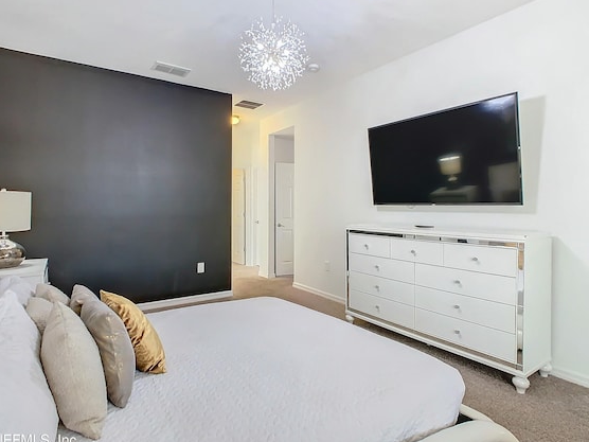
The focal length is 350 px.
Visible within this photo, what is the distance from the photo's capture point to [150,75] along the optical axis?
13.3ft

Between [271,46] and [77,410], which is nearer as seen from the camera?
[77,410]

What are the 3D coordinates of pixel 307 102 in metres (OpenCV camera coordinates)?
(0.19, -1.72, 5.02)

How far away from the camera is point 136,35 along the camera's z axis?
10.1ft

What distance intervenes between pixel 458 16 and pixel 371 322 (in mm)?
2806

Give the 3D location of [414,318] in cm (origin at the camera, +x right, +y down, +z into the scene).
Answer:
(102, 83, 307)

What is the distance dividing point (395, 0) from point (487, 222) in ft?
6.30

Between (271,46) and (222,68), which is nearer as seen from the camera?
(271,46)

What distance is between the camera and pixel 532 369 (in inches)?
96.7

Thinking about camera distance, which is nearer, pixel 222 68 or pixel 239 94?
pixel 222 68

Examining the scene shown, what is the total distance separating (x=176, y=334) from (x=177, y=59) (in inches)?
116

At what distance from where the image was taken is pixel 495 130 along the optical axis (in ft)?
8.82

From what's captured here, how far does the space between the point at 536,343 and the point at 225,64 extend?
368 centimetres

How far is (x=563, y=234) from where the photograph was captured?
2.62 meters

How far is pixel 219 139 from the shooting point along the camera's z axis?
15.3 feet

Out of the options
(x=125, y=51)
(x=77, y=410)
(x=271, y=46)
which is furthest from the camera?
(x=125, y=51)

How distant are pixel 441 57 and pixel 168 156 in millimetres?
3192

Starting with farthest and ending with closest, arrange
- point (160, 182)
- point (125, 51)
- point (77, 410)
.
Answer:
point (160, 182)
point (125, 51)
point (77, 410)

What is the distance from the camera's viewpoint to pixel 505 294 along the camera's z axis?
2470mm

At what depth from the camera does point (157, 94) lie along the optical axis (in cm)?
418

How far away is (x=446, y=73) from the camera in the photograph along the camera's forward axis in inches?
130

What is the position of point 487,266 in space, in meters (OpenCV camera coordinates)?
(1.37, 0.32, 2.56)

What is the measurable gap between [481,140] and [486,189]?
1.27 ft
